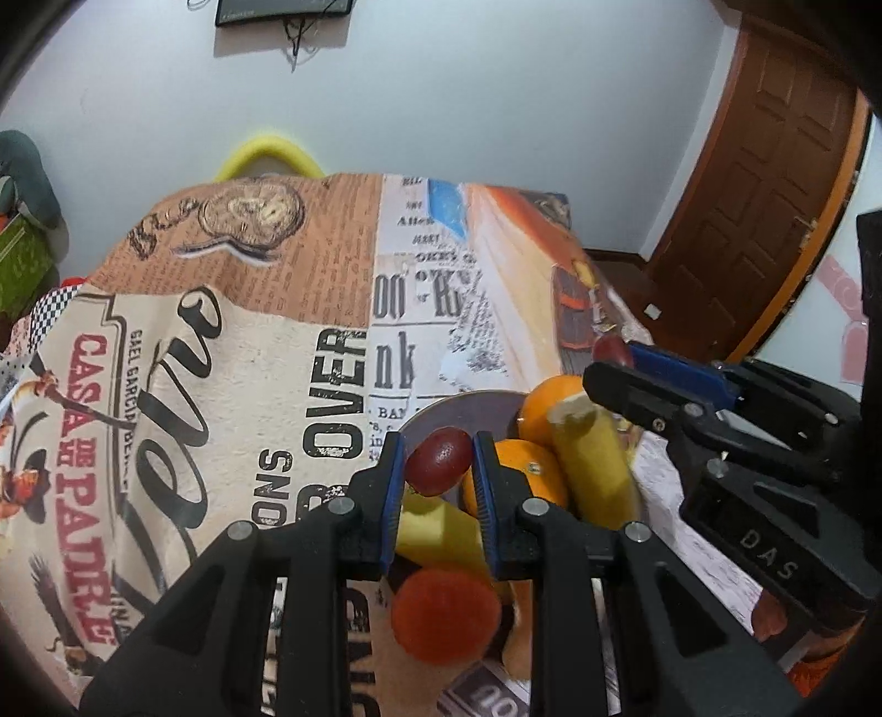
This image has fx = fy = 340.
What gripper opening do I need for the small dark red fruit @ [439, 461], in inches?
Probably around 0.7 in.
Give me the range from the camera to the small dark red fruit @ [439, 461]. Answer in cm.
I'd estimate 11.0 cm.
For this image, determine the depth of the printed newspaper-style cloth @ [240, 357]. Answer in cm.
It's about 23.2 cm away.
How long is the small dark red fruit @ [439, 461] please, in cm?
I'd say 2.7 cm.
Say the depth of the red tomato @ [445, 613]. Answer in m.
Roughly 0.104 m.
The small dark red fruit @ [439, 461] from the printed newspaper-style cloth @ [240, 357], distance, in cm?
About 20.2 cm, straight-line.
